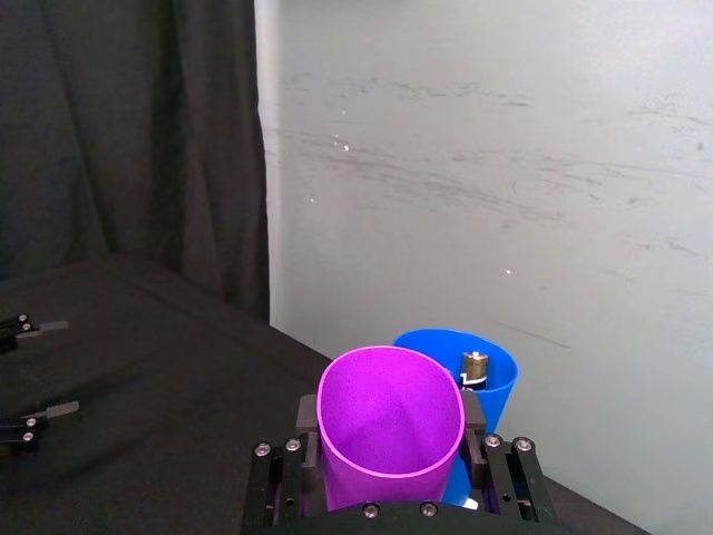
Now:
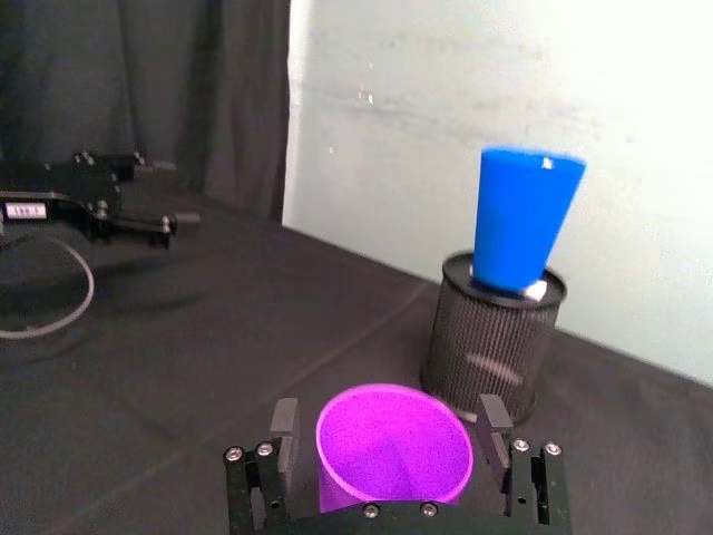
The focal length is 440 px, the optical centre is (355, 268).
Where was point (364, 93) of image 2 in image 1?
[340, 141]
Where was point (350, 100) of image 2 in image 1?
[326, 149]
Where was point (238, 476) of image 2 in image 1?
on the gripper
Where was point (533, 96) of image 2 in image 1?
[518, 149]
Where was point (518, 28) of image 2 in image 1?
[496, 74]
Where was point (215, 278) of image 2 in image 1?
[147, 414]
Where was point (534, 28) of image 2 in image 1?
[513, 74]
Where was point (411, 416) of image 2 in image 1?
moved
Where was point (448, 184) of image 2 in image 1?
[433, 241]
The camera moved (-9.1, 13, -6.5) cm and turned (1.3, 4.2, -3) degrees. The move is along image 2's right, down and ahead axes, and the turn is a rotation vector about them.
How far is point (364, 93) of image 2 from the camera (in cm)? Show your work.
Same point in image 1: (340, 141)
Lens distortion: small
With the camera's turn undone = (340, 141) rotated by (-1.3, -4.2, 3) degrees = (314, 150)
Parallax in y = 150 - 93 = 57 px
Pixels from centre = 150 - 268 = -118 px
Depth = (focal length * move down - pixels from centre * move ahead) / parallax = (440 * 13 - (-118) * (-6.5)) / 57 = (5720 - 767) / 57 = 4953 / 57 = 86.9 cm
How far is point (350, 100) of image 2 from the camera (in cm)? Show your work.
Same point in image 1: (326, 149)
Lens distortion: small
With the camera's turn undone = (326, 149) rotated by (-1.3, -4.2, 3) degrees = (300, 157)
Parallax in y = 157 - 100 = 57 px
Pixels from centre = 157 - 268 = -111 px
Depth = (focal length * move down - pixels from centre * move ahead) / parallax = (440 * 13 - (-111) * (-6.5)) / 57 = (5720 - 721.5) / 57 = 4998.5 / 57 = 87.7 cm
